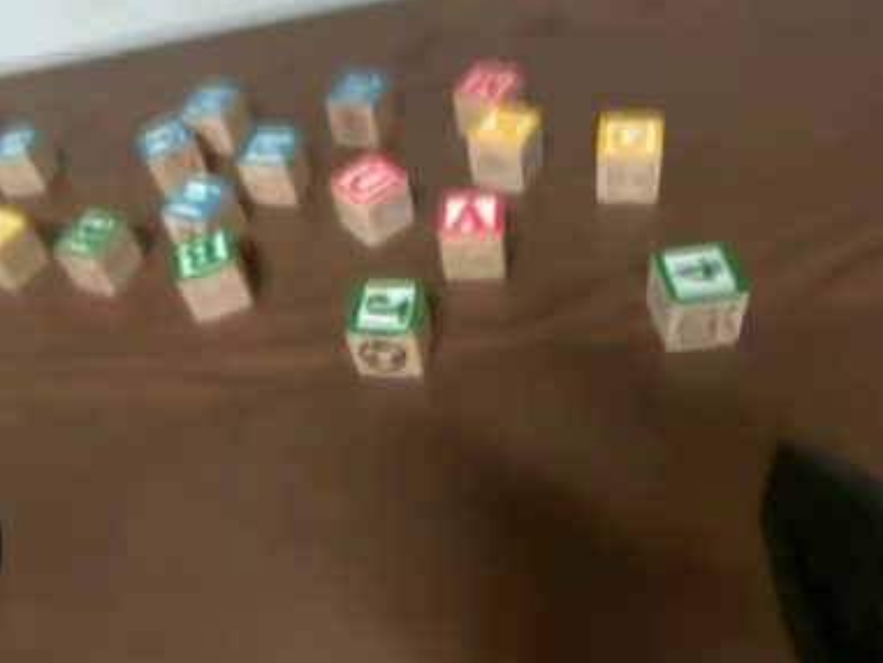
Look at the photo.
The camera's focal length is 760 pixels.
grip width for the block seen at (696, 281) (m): 0.037
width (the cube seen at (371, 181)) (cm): 3.9
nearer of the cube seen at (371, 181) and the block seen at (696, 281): block
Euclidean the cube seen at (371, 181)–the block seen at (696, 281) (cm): 16.1
